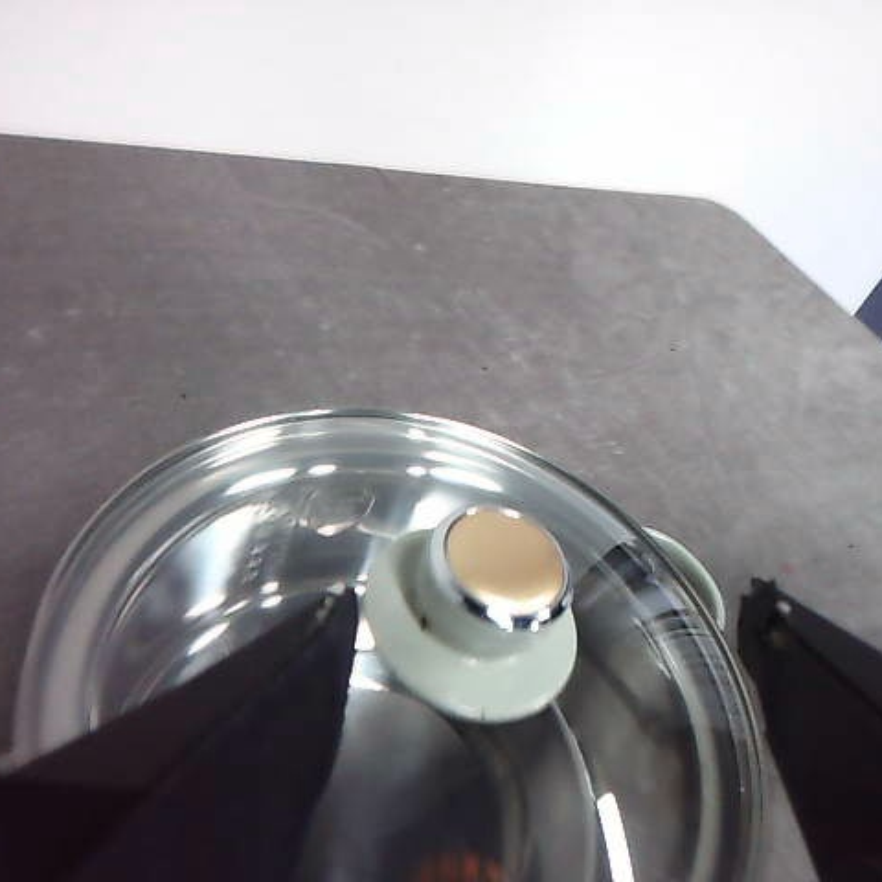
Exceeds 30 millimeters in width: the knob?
yes
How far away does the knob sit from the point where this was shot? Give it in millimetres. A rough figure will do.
~244 millimeters
